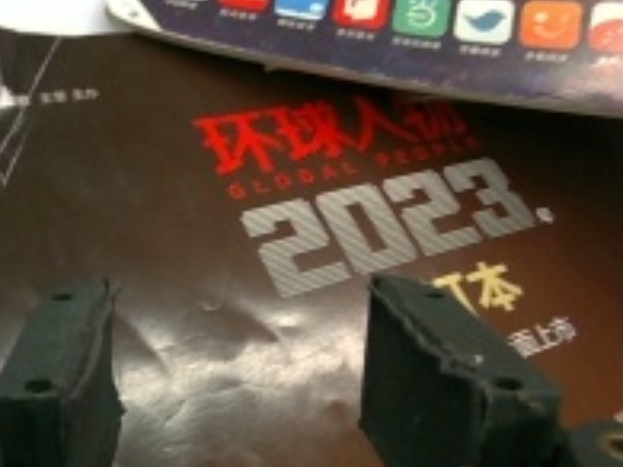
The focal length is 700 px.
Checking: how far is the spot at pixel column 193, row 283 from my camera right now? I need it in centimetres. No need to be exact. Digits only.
14
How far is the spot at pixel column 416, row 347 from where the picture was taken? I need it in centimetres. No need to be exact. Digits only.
9
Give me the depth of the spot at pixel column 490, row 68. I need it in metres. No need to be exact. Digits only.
0.18
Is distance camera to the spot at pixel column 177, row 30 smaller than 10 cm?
No
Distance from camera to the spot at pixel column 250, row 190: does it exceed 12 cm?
Yes
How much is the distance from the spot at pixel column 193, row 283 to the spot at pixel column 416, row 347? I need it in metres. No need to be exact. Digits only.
0.06
